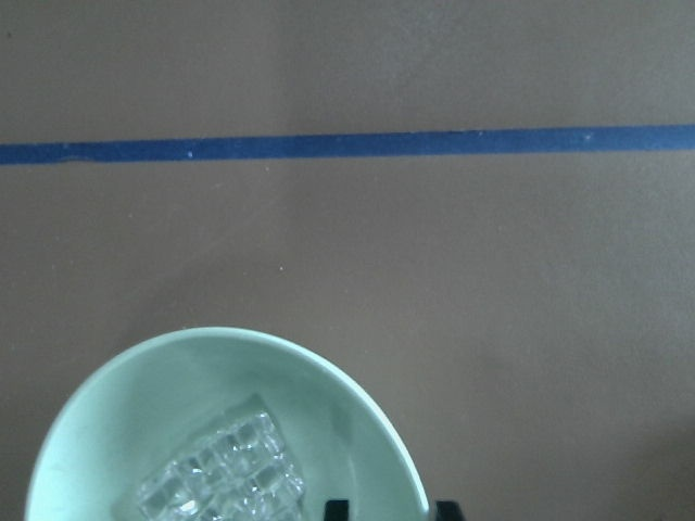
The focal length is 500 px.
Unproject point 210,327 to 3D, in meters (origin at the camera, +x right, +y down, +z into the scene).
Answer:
(-0.060, 0.030, 0.218)

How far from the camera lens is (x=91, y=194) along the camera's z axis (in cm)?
22.7

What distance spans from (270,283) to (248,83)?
8.9 cm

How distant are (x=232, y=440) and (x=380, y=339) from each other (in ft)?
0.24

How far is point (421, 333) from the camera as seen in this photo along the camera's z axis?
208mm

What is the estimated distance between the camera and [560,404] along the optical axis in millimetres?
200

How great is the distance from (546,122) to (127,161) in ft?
0.60

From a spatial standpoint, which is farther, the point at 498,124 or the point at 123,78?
the point at 123,78

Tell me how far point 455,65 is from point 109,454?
0.701 feet

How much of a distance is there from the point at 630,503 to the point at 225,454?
161mm

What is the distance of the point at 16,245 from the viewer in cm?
23.0

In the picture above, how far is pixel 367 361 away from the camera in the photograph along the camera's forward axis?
21.0 centimetres

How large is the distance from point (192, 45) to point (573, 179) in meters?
0.17

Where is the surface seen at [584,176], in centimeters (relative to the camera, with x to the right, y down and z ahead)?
(9.6, -3.3, 20.4)

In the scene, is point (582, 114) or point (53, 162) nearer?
point (582, 114)

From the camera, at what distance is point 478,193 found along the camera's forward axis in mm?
208

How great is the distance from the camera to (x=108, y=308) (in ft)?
0.73

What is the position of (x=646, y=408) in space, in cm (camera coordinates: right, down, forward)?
(11.7, 5.9, 19.7)

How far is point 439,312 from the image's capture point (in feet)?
0.68

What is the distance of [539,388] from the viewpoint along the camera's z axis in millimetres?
201

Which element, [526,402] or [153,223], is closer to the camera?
[526,402]
